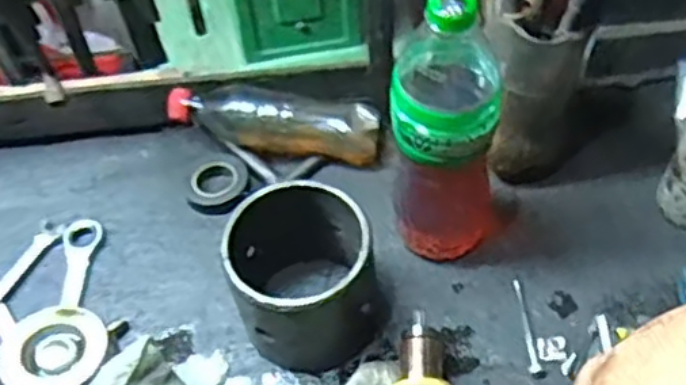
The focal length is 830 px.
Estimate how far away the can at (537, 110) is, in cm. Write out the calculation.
Endpoints: (537, 36), (514, 184)
Real size: about 13.1 cm
Size in the image = sqrt((537 - 514)^2 + (184 - 36)^2) = 150 px
Distance from the camera = focal length * real size / size in the image = 830 * 13.1 / 150 = 72.5 cm
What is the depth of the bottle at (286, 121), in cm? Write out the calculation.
Endpoints: (166, 106), (381, 139)
Real size: about 20.2 cm
Size in the image = sqrt((381 - 166)^2 + (139 - 106)^2) = 218 px
Distance from the camera = focal length * real size / size in the image = 830 * 20.2 / 218 = 76.9 cm
